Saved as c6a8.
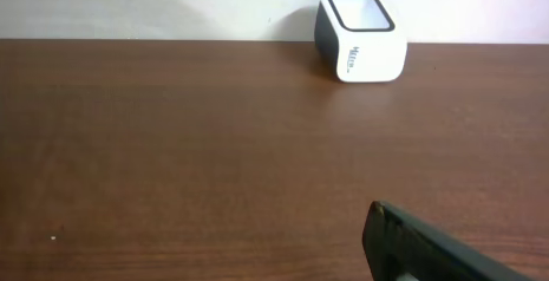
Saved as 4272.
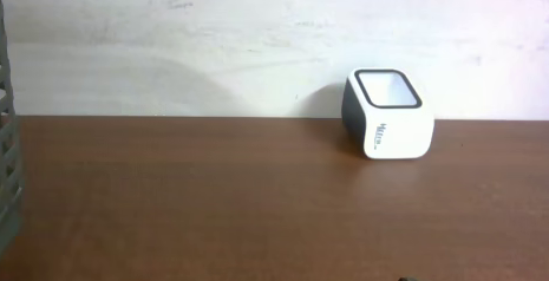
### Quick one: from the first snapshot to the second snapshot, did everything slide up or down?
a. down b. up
a

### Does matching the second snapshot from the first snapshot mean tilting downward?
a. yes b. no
b

